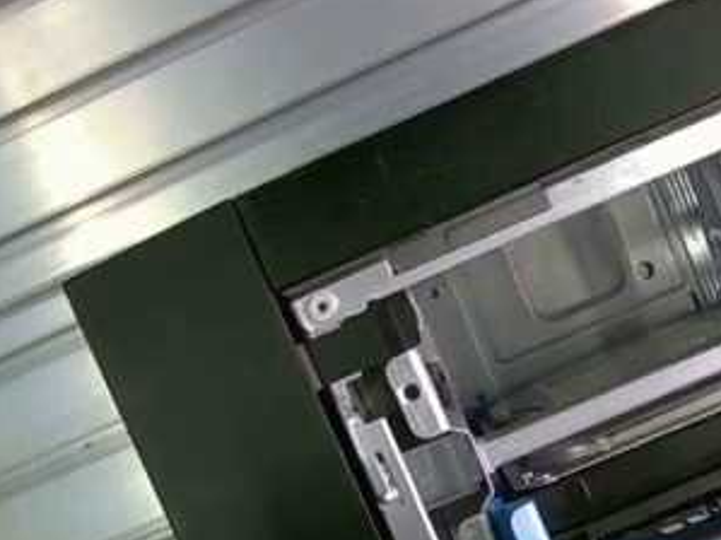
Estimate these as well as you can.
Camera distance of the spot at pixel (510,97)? That's 6.8 inches.
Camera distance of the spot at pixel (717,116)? That's 6.9 inches.
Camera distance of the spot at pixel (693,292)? That's 13.3 inches.
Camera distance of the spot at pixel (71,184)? That's 14.1 inches.
